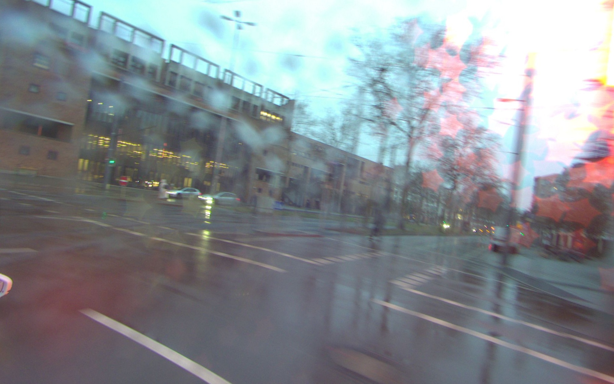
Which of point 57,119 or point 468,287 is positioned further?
point 57,119

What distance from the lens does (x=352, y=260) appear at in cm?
974

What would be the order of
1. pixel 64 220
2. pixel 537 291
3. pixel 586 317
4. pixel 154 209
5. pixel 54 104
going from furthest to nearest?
pixel 54 104, pixel 154 209, pixel 537 291, pixel 64 220, pixel 586 317

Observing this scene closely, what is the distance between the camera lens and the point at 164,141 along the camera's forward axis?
1641 inches

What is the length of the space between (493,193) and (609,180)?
36.9 m

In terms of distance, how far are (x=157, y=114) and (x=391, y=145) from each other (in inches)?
1176

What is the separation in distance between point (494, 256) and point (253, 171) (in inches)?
1640

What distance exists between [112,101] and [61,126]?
6408 mm

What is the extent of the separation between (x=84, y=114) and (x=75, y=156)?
16.4 ft

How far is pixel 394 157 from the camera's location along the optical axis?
27215 mm

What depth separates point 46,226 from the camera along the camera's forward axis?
8.31 meters

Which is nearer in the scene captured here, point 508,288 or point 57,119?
point 508,288

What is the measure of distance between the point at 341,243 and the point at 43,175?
3841cm

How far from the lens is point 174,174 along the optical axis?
140 feet

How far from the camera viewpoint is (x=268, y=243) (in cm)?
1382

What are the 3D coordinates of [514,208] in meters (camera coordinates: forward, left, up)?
(16.69, -10.89, -0.39)

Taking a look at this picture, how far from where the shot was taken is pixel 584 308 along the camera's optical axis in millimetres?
8920

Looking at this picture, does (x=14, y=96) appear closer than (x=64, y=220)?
No

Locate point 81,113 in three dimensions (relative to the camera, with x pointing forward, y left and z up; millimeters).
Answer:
(37474, 26949, 9957)

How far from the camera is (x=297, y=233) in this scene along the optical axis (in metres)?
14.1

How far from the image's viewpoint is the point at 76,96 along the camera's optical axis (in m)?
36.6

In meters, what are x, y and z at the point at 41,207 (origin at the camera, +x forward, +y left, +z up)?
(11.51, 9.74, -0.25)

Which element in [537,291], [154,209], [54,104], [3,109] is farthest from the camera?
[54,104]
